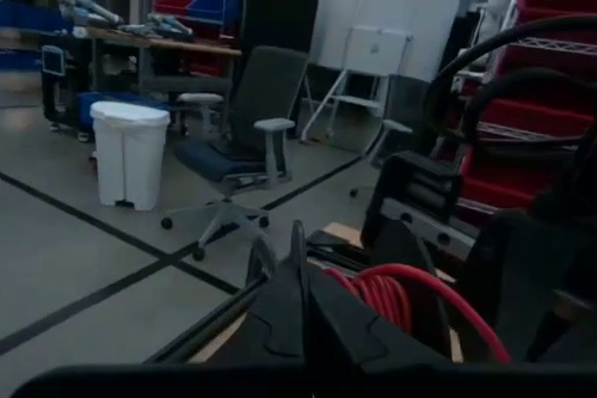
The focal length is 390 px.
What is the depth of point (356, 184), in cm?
361.7
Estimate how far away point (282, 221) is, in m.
2.627
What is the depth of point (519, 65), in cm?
146.5
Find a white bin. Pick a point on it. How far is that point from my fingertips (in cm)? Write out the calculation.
Where the fingertips would meet: pixel (306, 286), depth ≈ 11.0 cm
White bin: pixel (129, 124), depth ≈ 221.6 cm
Ahead = object depth − fingertip depth = 221.6 − 11.0 = 210.6 cm
Right of the fingertips ≈ -82.5 cm
Down from the fingertips ≈ -55.7 cm
Straight-line distance = √(ahead² + right² + down²) = √(210.6² + (-82.5)² + (-55.7)²) = 232.9 cm
